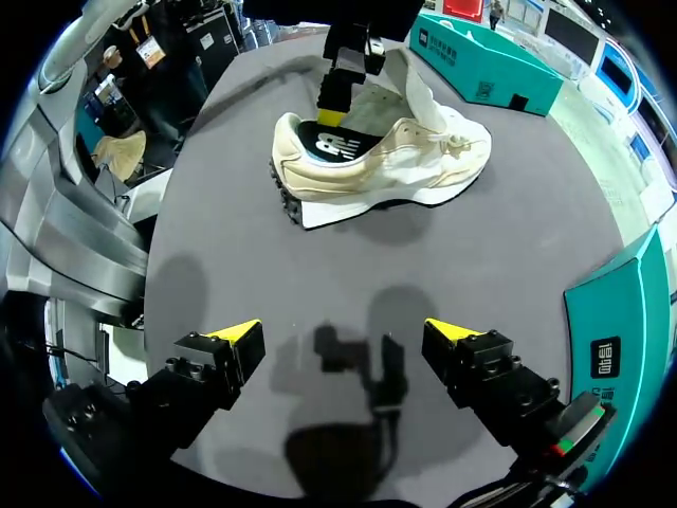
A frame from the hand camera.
* **depth at the shoe located at (424,159):** 8.3 inches.
* **lens-to-surface at (315,224) distance:** 10.1 inches.
* **the surface at (372,130) range from camera:** 9.4 inches.
